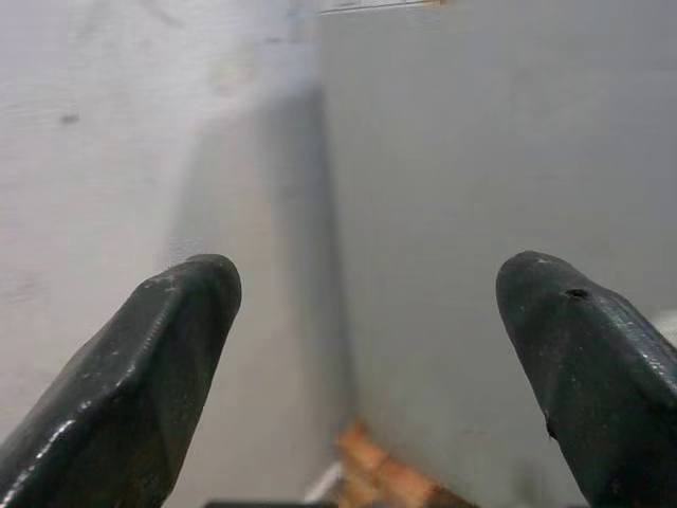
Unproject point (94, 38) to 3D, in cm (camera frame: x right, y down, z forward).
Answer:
(-19.8, -17.2, 34.6)

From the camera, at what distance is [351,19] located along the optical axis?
1.461ft

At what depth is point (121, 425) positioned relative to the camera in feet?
0.190

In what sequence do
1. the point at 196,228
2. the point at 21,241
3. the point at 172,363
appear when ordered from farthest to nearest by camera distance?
the point at 196,228 > the point at 21,241 > the point at 172,363

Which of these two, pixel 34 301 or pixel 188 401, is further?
pixel 34 301

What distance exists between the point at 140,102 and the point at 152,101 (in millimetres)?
12

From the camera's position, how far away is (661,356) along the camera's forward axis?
0.062 m

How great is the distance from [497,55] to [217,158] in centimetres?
29.0

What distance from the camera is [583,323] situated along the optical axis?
72 millimetres

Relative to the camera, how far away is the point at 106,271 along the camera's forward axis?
402 mm

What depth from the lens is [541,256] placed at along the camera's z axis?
0.319ft

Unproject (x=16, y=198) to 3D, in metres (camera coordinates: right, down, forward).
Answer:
(-0.251, -0.043, 0.334)

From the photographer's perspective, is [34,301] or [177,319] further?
[34,301]

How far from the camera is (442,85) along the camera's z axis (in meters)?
0.408

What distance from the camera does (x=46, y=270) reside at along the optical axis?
363mm

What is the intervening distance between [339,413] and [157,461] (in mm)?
778

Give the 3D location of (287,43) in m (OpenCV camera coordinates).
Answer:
(-0.061, -0.237, 0.489)

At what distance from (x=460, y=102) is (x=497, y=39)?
0.061 metres

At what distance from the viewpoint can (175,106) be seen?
413 mm

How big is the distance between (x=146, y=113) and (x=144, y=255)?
0.444ft

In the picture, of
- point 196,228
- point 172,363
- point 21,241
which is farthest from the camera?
point 196,228

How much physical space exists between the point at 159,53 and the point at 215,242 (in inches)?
7.76

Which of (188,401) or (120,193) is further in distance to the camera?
(120,193)
